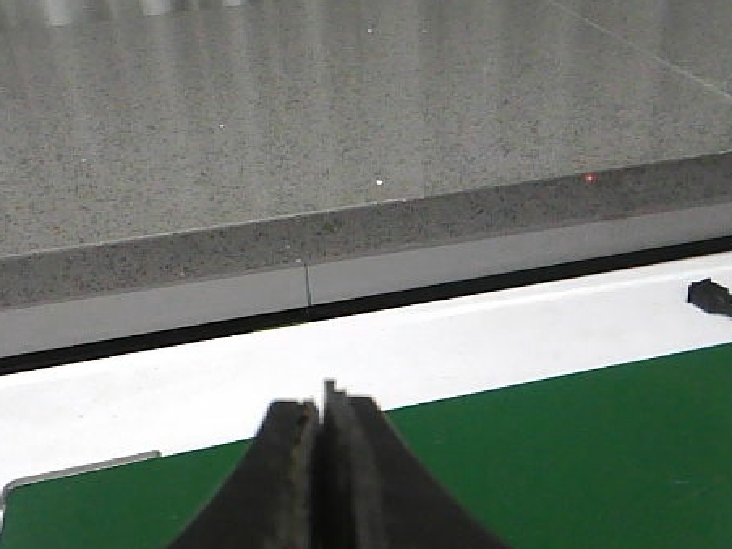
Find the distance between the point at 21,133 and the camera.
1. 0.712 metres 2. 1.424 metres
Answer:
1
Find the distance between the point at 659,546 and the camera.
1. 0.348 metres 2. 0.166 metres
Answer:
1
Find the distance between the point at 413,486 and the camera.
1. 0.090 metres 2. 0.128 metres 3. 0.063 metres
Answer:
1
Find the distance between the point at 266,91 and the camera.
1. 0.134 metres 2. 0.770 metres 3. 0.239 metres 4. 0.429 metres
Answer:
2
